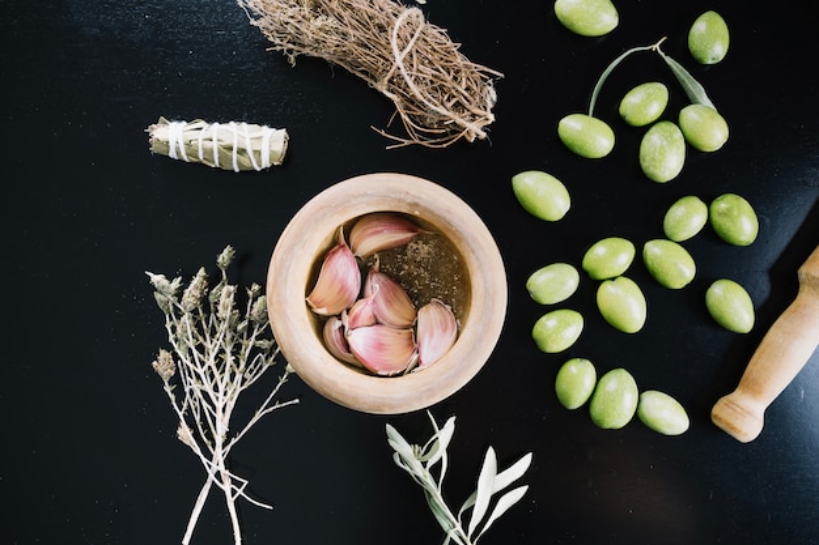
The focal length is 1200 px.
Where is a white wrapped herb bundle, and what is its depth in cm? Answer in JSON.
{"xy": [220, 144], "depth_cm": 56.1}
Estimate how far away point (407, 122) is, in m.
0.565
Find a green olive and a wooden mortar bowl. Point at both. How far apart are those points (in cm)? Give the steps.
Green olive: pixel (662, 152), depth ≈ 56.1 cm
Wooden mortar bowl: pixel (312, 254), depth ≈ 51.3 cm
Gap across the image ≈ 16.7 cm
Depth gap = 56.1 − 51.3 = 4.8 cm
Distance = √(gap across the image² + depth gap²) = √(16.7² + 4.8²) = 17.4 cm
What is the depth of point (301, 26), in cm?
55.1
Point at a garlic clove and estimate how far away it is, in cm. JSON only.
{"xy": [336, 281], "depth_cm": 52.3}
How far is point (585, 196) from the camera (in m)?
0.578
